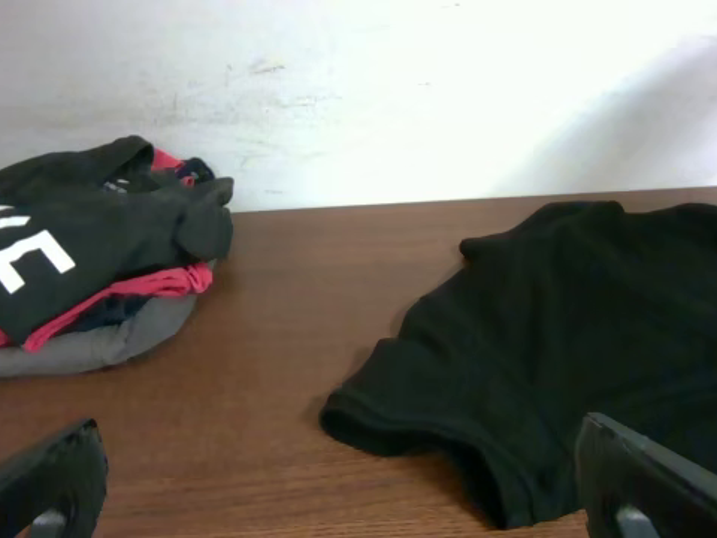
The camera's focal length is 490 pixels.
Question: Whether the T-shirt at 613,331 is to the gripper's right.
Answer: Yes

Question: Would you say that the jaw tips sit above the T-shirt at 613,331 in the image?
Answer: No.

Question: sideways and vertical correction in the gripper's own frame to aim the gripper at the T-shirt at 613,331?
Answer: The gripper should go 211 millimeters to the right and 137 millimeters down.

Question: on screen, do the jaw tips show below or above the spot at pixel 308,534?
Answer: In the picture, the jaw tips are above the spot at pixel 308,534.

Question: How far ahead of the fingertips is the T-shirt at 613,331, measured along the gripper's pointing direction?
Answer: Roughly 248 millimeters ahead of the tips.

